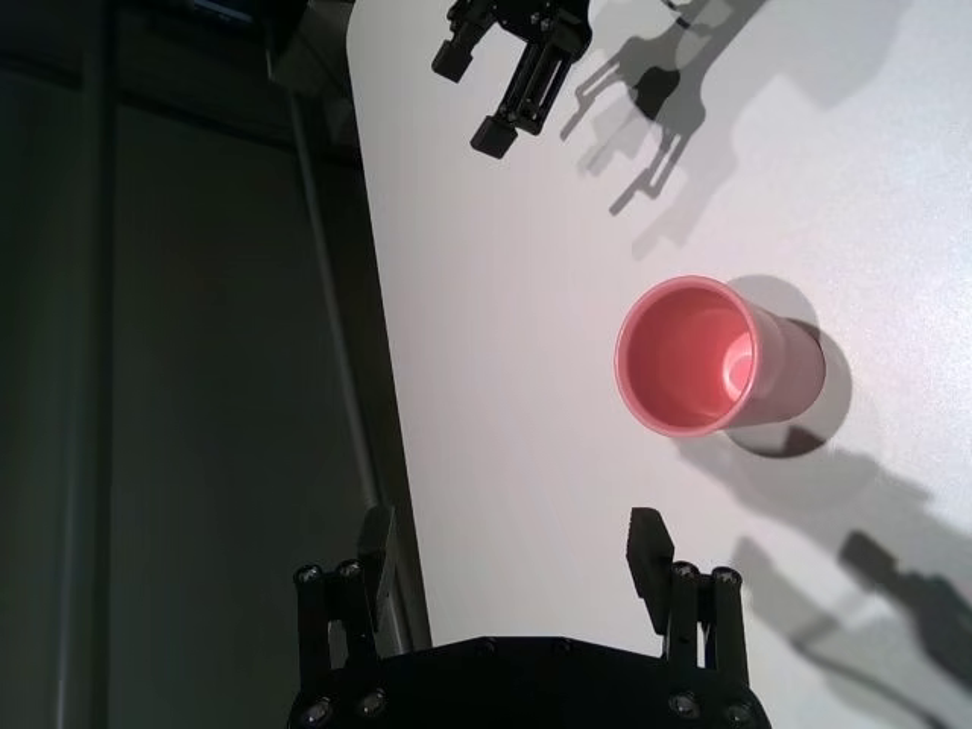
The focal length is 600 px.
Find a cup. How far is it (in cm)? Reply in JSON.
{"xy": [706, 363], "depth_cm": 30.9}
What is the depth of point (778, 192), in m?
0.305
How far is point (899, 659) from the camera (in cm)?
24.6
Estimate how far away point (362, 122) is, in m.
0.703
